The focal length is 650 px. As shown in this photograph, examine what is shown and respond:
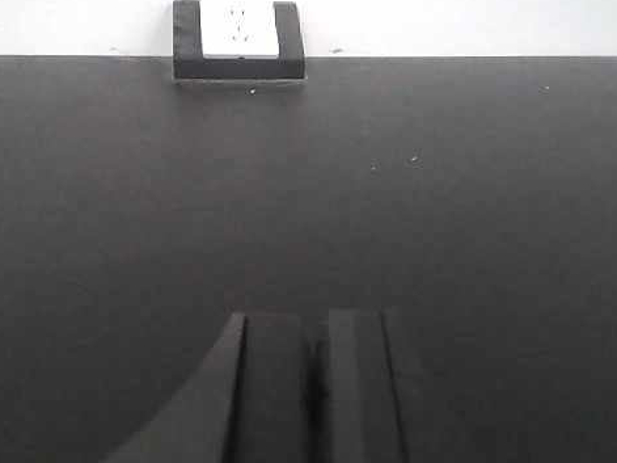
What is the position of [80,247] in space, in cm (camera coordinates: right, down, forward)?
(-14.7, 1.0, 42.0)

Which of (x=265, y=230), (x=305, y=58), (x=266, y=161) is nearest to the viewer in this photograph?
(x=265, y=230)

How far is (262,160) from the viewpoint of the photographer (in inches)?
21.58

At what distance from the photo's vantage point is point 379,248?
0.439 m

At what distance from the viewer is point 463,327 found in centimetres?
37.4

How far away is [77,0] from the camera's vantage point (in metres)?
0.727

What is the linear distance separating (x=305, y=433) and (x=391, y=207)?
0.407 meters

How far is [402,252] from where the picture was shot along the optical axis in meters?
0.438

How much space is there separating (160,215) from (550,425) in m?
0.283

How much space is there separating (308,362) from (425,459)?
0.090 ft

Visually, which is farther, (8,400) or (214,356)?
(8,400)

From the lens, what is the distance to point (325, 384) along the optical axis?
97mm

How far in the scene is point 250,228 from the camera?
0.451 meters

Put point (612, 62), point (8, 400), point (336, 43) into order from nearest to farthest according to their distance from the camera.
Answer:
1. point (8, 400)
2. point (336, 43)
3. point (612, 62)

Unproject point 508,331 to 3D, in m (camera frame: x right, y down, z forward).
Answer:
(0.114, 0.057, 0.373)

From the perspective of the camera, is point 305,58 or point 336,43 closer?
point 305,58

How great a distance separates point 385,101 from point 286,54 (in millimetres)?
129

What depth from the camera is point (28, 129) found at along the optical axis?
57.4cm

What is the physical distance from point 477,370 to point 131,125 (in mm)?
395

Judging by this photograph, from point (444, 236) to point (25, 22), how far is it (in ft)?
1.817

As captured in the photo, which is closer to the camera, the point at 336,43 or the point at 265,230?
the point at 265,230

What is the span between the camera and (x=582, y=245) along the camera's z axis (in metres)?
0.457

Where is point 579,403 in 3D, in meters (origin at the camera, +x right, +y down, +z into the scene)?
(0.135, 0.085, 0.329)
